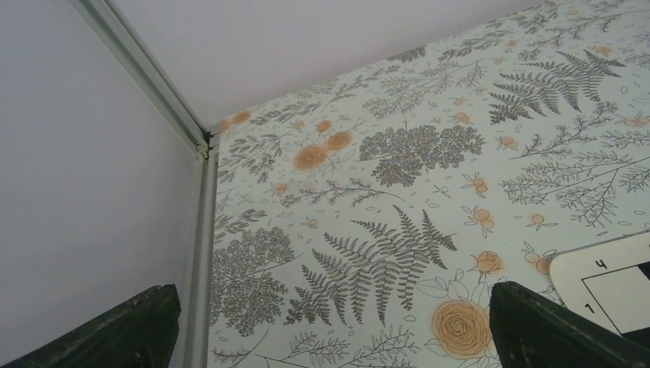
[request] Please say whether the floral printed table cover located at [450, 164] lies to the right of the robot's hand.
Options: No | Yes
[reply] Yes
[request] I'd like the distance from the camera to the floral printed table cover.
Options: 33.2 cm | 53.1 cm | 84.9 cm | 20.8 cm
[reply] 33.2 cm
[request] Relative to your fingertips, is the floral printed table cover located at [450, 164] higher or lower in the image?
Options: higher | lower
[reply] higher
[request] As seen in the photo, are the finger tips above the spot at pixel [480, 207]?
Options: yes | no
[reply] no
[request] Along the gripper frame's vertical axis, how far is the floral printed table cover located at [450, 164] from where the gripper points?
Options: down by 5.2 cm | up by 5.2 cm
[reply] down by 5.2 cm
